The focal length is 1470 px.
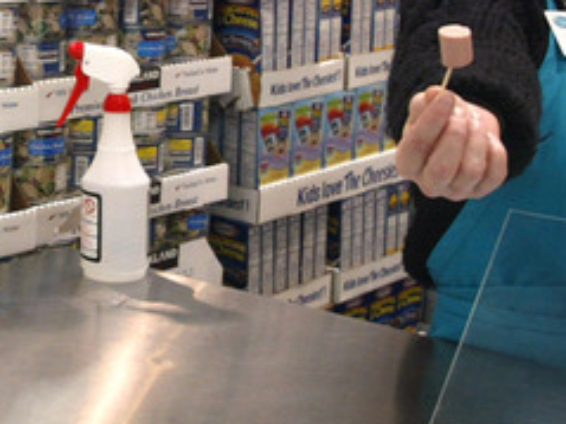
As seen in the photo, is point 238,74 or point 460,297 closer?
point 460,297

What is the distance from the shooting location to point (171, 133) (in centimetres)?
294

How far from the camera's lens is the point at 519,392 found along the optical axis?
66.8 inches

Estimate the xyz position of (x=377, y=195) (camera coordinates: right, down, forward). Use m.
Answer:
(0.23, -0.04, 3.63)

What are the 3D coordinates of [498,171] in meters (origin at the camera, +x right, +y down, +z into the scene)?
(0.24, -0.05, 1.69)

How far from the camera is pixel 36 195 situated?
8.69 feet

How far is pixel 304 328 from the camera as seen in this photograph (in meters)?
2.23

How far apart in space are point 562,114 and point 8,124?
0.97 metres

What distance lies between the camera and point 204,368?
204 cm

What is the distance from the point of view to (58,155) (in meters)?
2.67

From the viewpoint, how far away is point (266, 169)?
3.18 meters

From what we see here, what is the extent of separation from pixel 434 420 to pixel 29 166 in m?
1.21

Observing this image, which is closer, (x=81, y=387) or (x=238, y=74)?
(x=81, y=387)

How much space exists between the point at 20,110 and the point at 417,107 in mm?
1099

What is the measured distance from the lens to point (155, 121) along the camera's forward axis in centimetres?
287

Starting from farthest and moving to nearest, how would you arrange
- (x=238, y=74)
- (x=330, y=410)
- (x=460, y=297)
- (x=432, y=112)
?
(x=238, y=74) → (x=460, y=297) → (x=330, y=410) → (x=432, y=112)

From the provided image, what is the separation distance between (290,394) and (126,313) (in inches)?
15.1

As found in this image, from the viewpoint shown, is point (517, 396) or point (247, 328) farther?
point (247, 328)

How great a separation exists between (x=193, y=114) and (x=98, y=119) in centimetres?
29

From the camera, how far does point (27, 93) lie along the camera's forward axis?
255 cm

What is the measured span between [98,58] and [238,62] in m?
0.78

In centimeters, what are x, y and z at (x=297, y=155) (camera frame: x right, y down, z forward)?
(3, -13, 328)

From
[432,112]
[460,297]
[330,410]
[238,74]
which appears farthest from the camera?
[238,74]
